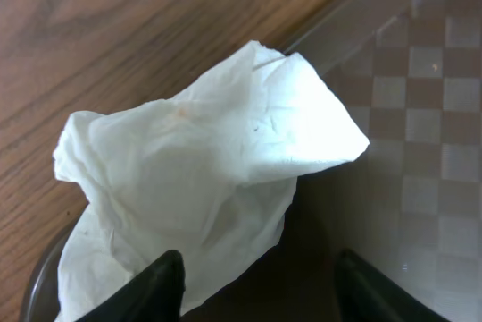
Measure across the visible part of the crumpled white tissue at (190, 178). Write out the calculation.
Physical span ≈ 6.4 cm
Edges: (159, 99), (232, 281)
Apparent span = √((232 − 159)² + (281 − 99)²) = 196 px
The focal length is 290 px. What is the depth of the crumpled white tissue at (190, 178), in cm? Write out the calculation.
Distance from the camera = focal length × physical span / apparent span = 290 × 6.4 / 196 = 9.5 cm
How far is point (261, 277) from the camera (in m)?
0.110
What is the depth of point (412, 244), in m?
0.101
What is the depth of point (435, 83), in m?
0.109
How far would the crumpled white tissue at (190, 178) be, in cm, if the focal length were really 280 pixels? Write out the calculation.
Distance from the camera = focal length × physical span / apparent span = 280 × 6.4 / 196 = 9.1 cm
